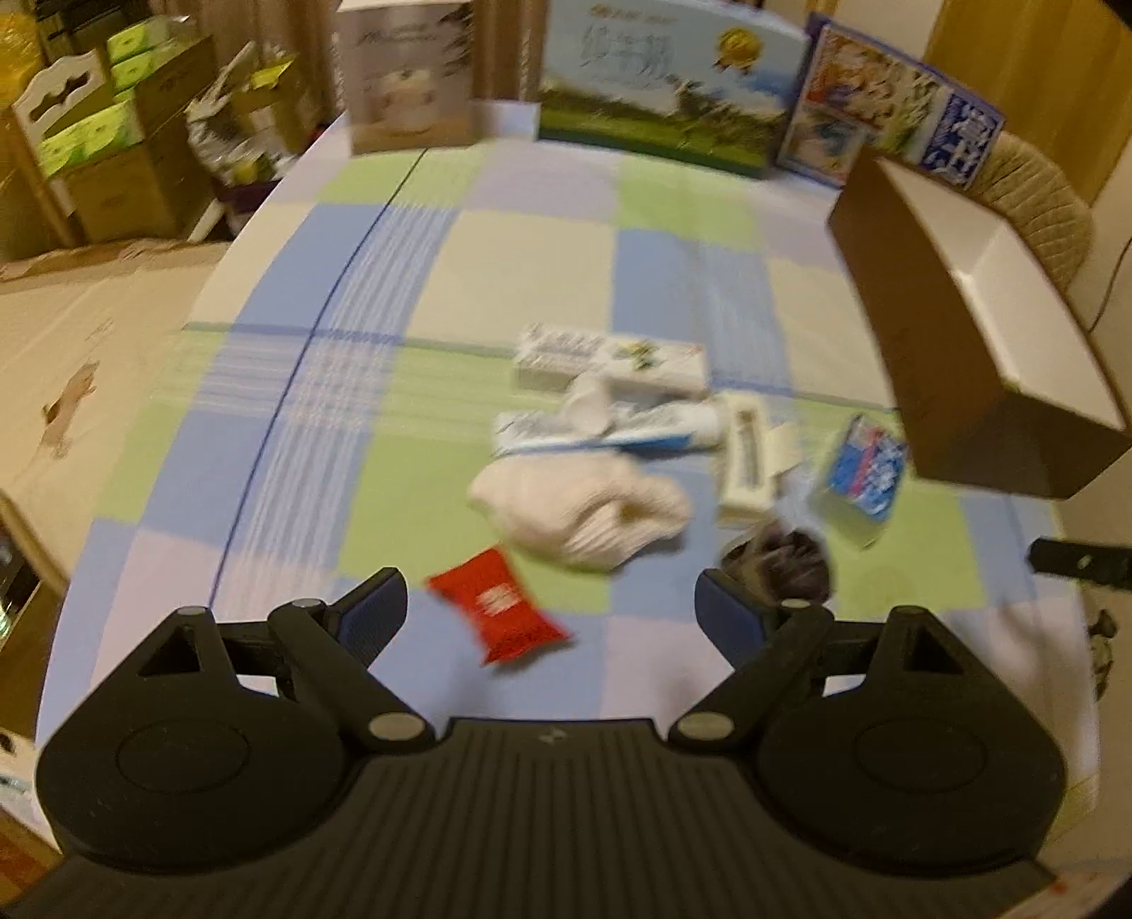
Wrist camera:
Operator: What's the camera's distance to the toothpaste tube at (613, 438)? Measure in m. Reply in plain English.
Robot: Seen from the camera, the toothpaste tube at (613, 438) lies at a depth of 0.301 metres.
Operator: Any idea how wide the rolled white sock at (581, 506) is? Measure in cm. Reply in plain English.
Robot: The physical width of the rolled white sock at (581, 506) comes out to 5.9 centimetres.
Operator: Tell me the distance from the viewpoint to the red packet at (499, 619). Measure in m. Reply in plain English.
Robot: The distance between the lens and the red packet at (499, 619) is 0.236 metres.
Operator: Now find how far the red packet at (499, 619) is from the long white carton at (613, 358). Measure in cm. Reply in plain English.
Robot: The 3D distance between the long white carton at (613, 358) and the red packet at (499, 619) comes to 18.3 centimetres.
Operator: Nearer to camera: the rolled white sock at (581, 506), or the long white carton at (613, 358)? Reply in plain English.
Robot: Of the rolled white sock at (581, 506) and the long white carton at (613, 358), the camera is closer to the rolled white sock.
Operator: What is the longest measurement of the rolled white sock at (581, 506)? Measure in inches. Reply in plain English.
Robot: End to end, the rolled white sock at (581, 506) spans about 4.8 inches.
